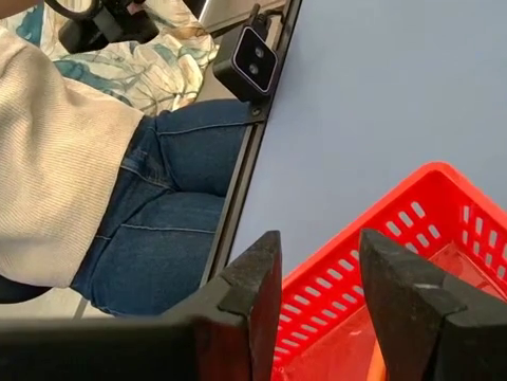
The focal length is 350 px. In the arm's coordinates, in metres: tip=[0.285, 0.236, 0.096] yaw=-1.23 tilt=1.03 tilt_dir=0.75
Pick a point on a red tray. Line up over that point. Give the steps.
Red tray: at (448, 243)
Where the gripper would land: (411, 307)
Gap right in the image ~ 0.027 m
Gap up in the image ~ 0.028 m
Image right, in the arm's axes = (cos(yaw), sin(yaw)) = (cos(-1.23), sin(-1.23)) = (0.334, -0.942)
Image up, in the arm's axes = (-sin(yaw), cos(yaw)) = (0.942, 0.334)
Move = gap right * image right + gap up * image up = 0.027 * (0.334, -0.942) + 0.028 * (0.942, 0.334) = (0.035, -0.016) m
New position = tip + move = (0.285, 0.236) + (0.035, -0.016) = (0.320, 0.220) m
Distance to move = sqrt(0.035**2 + (-0.016)**2) = 0.038 m
Lined up before moving (within 0.02 m)? 0.038 >= 0.02, so no
